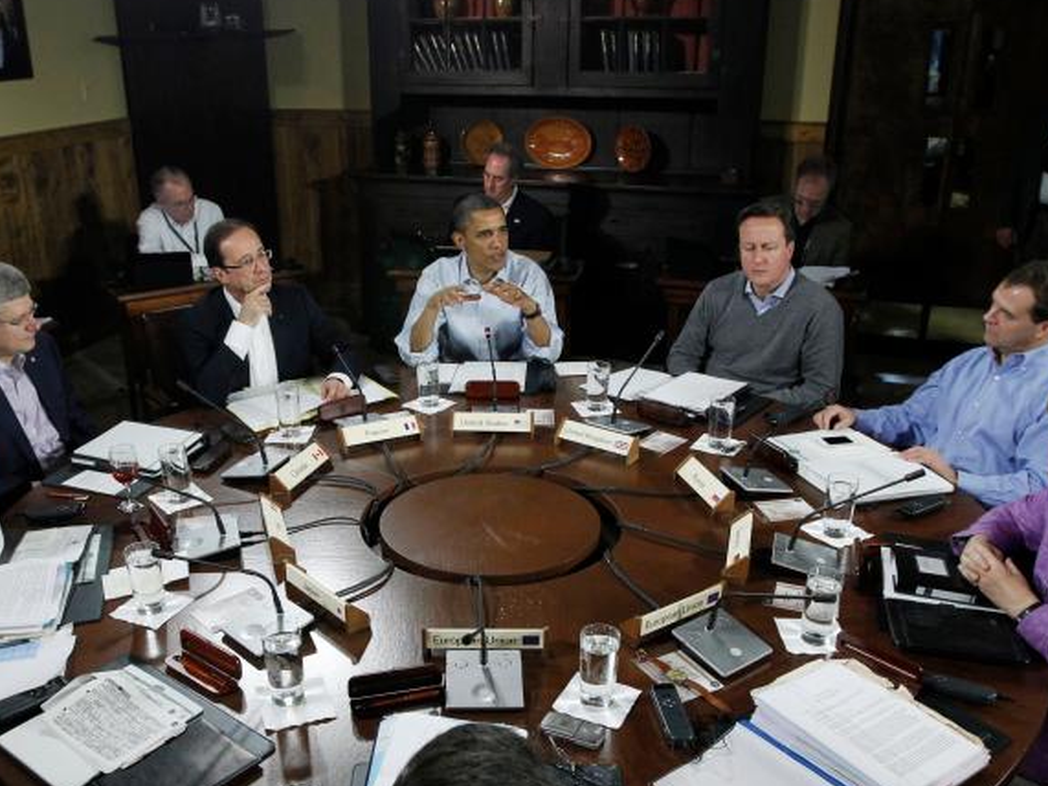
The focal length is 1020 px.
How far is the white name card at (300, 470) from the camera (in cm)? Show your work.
Opposite edges: (274, 488), (324, 448)
Physical size ≈ 15.4 cm
Apparent size = sqrt((324 - 274)^2 + (488 - 448)^2) = 64 px
Distance = focal length * physical size / apparent size = 1020 * 15.4 / 64 = 245.4 cm
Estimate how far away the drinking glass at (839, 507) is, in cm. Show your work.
Opposite edges: (843, 478), (836, 538)
Physical size ≈ 13.1 cm
Apparent size = sqrt((843 - 836)^2 + (538 - 478)^2) = 60 px
Distance = focal length * physical size / apparent size = 1020 * 13.1 / 60 = 222.7 cm
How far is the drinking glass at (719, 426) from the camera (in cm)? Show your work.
Opposite edges: (717, 399), (726, 455)
Physical size ≈ 14.6 cm
Apparent size = sqrt((726 - 717)^2 + (455 - 399)^2) = 57 px
Distance = focal length * physical size / apparent size = 1020 * 14.6 / 57 = 261.3 cm
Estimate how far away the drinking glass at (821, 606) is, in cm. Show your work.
Opposite edges: (825, 564), (818, 648)
Physical size ≈ 15.0 cm
Apparent size = sqrt((825 - 818)^2 + (648 - 564)^2) = 84 px
Distance = focal length * physical size / apparent size = 1020 * 15.0 / 84 = 182.1 cm
